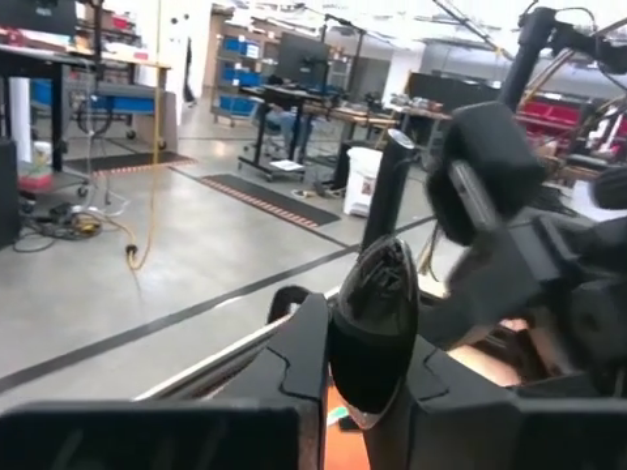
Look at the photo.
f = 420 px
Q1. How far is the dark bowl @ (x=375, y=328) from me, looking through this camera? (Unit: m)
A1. Estimated at 0.081 m.

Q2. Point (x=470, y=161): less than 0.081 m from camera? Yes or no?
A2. No.

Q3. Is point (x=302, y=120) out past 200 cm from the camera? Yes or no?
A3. Yes.

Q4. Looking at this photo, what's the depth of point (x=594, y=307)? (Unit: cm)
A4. Roughly 14.2 cm.

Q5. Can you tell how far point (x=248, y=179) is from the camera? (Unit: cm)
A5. 444.8 cm from the camera.

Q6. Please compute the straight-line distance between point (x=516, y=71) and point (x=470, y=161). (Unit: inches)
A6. About 34.5 in.

